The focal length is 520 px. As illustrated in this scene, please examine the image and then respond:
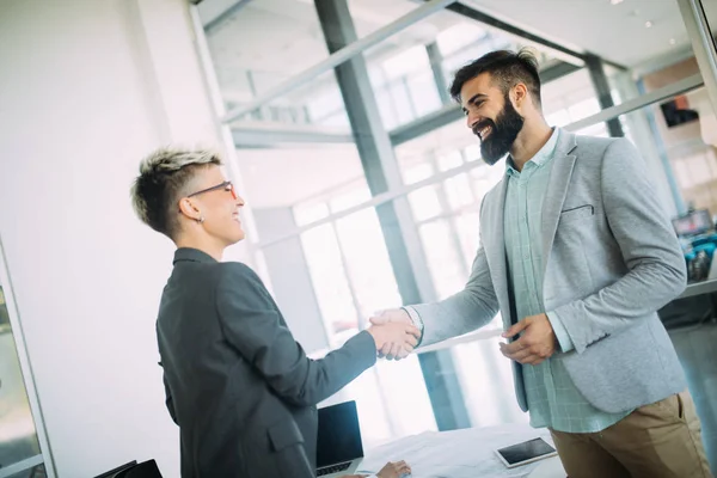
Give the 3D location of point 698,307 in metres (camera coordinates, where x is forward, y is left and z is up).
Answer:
(2.27, -1.47, -0.30)

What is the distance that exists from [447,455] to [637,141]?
5.34 ft

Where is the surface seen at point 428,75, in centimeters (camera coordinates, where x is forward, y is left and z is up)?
(324, -43, 101)

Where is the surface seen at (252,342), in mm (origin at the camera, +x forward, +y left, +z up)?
(1287, 260, -254)

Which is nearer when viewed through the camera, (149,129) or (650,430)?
(650,430)

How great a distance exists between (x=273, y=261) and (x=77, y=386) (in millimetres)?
1606

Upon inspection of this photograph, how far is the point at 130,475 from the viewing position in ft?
5.76

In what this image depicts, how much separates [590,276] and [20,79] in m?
3.44

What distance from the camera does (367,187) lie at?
3592 mm

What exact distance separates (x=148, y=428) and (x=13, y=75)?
91.2 inches

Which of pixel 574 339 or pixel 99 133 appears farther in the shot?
pixel 99 133

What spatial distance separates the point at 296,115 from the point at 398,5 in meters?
1.13

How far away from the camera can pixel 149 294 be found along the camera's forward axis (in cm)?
347

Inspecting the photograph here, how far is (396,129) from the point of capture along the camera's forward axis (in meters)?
3.40

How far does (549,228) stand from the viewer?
1.45 metres

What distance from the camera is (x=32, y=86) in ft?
10.7

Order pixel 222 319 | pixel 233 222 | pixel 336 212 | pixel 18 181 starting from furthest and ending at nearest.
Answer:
1. pixel 336 212
2. pixel 18 181
3. pixel 233 222
4. pixel 222 319

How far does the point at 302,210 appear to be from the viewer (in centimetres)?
391

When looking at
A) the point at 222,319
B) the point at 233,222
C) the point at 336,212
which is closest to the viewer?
the point at 222,319

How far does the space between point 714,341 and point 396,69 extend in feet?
7.49

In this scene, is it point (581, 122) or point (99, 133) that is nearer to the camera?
point (581, 122)

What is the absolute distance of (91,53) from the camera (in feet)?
11.9

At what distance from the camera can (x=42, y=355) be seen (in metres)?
2.92
